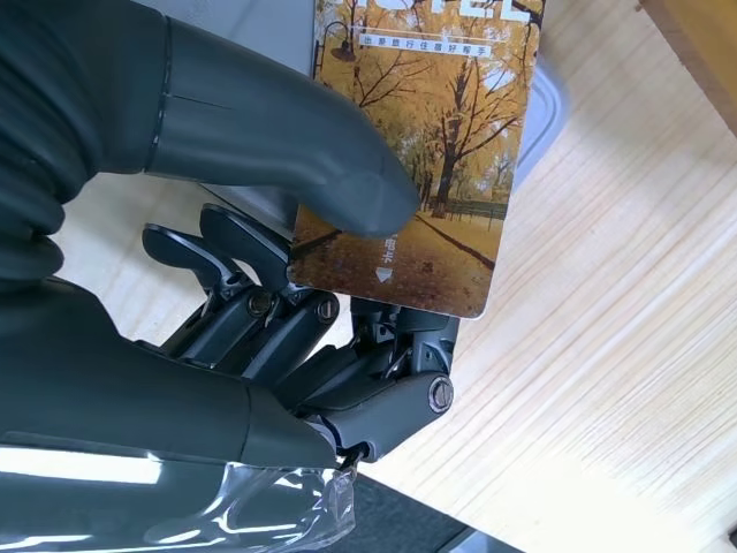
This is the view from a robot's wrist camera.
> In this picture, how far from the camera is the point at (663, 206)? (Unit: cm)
22.5 cm
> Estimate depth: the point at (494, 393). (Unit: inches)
9.8 in
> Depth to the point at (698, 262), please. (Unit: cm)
23.4 cm
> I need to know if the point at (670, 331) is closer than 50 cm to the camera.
yes
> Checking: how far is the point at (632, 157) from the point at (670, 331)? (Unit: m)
0.094 m
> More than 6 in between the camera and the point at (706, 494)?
yes
